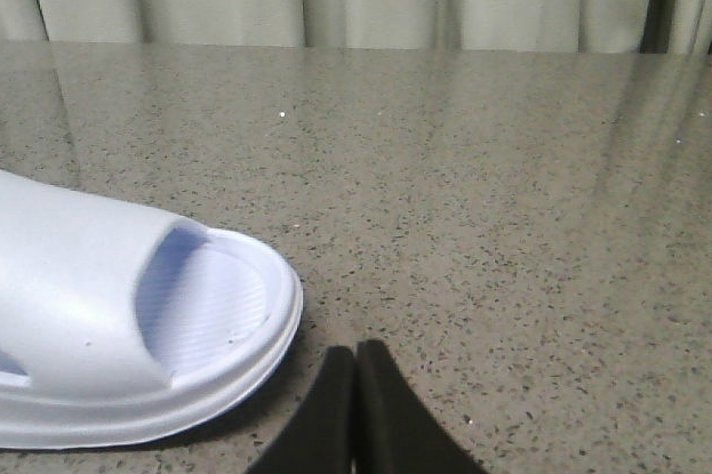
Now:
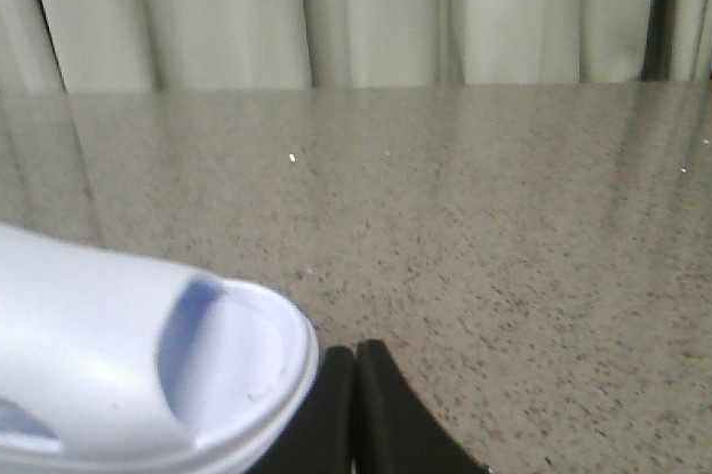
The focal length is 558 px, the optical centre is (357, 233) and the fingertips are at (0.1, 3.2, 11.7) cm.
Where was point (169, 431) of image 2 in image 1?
[144, 371]
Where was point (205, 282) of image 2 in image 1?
[188, 230]
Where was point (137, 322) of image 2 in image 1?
[116, 265]
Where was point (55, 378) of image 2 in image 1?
[26, 315]
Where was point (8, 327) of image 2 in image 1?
out of view
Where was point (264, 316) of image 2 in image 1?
[249, 265]
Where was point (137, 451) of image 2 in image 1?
[110, 390]
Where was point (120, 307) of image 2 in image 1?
[98, 250]
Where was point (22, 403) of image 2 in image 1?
out of view
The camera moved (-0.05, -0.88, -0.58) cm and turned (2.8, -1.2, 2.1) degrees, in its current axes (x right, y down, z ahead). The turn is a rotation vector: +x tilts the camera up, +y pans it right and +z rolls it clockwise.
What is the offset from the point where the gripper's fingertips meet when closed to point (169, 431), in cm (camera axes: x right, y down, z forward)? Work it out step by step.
Same point in image 1: (144, 371)
Lens distortion: small
With the camera's turn undone = (144, 371) rotated by (-2.8, 1.2, -2.1) degrees = (160, 407)
Parallax in y = 407 - 431 = -24 px
Pixels from centre = 407 - 233 = 174 px
Depth = (focal length × move down - pixels from centre × move ahead) / parallax = (558 × (-0.88) - 174 × (-0.58)) / (-24) = (-491.04 - (-100.92)) / (-24) = -390.12 / (-24) = 16.3 cm
Right of the camera = (x - centre x) × depth / focal length = (169 - 357) × 16.3 / 558 = -5.5 cm
Down from the camera = (y - centre y) × depth / focal length = (431 - 233) × 16.3 / 558 = 5.8 cm
From the fingertips = (right, down, depth) - fingertips = (-5.5, 5.8, 16.3) - (0.1, 3.2, 11.7) = (-5.6, 2.6, 4.6) cm
Between the fingers? no
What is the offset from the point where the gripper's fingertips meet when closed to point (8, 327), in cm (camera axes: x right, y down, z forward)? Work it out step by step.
Same point in image 1: out of view, so can't triangulate
Depth ≈ 17.1 cm
Right of the camera = (x - centre x) × depth / focal length = (8 - 357) × 17.1 / 558 = -10.7 cm
Down from the camera = (y - centre y) × depth / focal length = (327 - 233) × 17.1 / 558 = 2.9 cm
From the fingertips = (right, down, depth) - fingertips = (-10.7, 2.9, 17.1) - (0.1, 3.2, 11.7) = (-10.8, -0.3, 5.4) cm
Between the fingers? no
